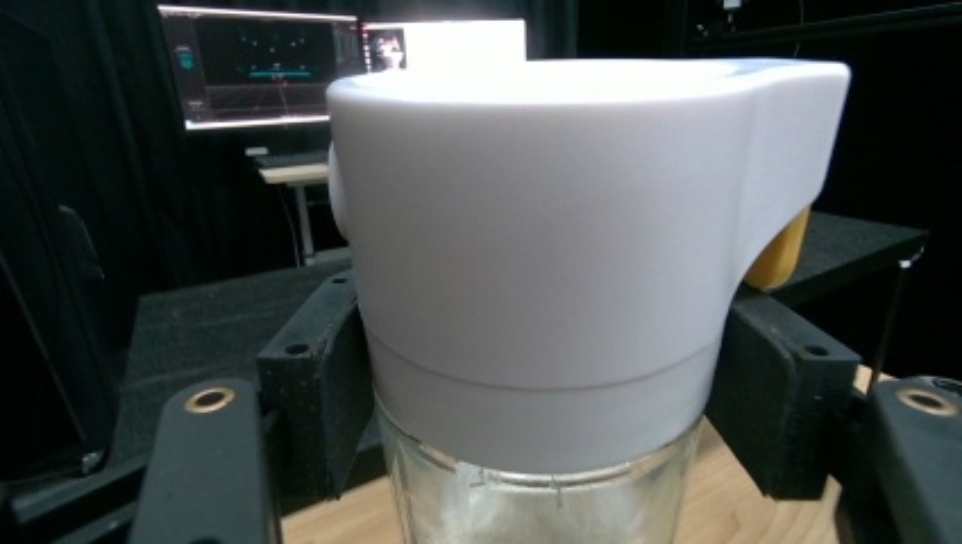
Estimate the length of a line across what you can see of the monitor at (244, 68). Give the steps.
Real size ≈ 59.5 cm
Opposite edges: (173, 68), (364, 68)
Apparent size = 364 − 173 = 191 px
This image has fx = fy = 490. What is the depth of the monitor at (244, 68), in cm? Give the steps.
Depth = focal length × real size / apparent size = 490 × 59.5 / 191 = 152.6 cm
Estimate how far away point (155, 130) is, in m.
1.704
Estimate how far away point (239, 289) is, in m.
0.295
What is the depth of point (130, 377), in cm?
20.6
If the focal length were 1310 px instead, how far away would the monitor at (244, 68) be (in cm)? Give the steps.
Depth = focal length × real size / apparent size = 1310 × 59.5 / 191 = 408.1 cm
